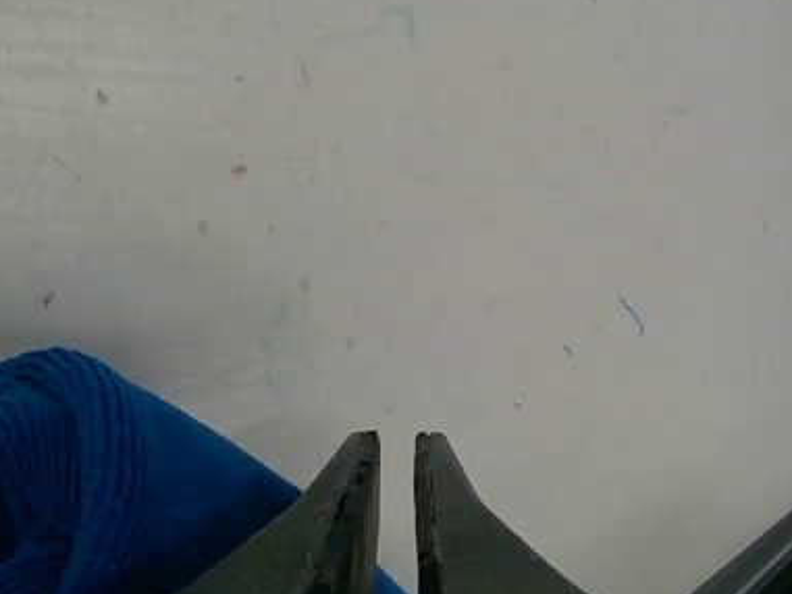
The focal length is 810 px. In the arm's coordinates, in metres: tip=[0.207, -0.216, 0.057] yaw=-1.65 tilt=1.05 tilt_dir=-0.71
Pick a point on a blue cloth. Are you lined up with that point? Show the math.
Blue cloth: at (48, 484)
Spot straight below the gripper: (243, 406)
Gap right in the image: about -0.053 m
Gap up in the image: about -0.002 m
Image right, in the arm's axes = (cos(yaw), sin(yaw)) = (cos(-1.65), sin(-1.65)) = (-0.079, -0.997)
Image up, in the arm's axes = (-sin(yaw), cos(yaw)) = (0.997, -0.079)
Move = gap right * image right + gap up * image up = -0.053 * (-0.079, -0.997) + (-0.002) * (0.997, -0.079) = (0.002, 0.053) m
New position = tip + move = (0.207, -0.216) + (0.002, 0.053) = (0.209, -0.163) m
Length of the move = sqrt(0.002^2 + 0.053^2) = 0.053 m
Lined up (within 0.02 m)? 0.053 >= 0.02, so no
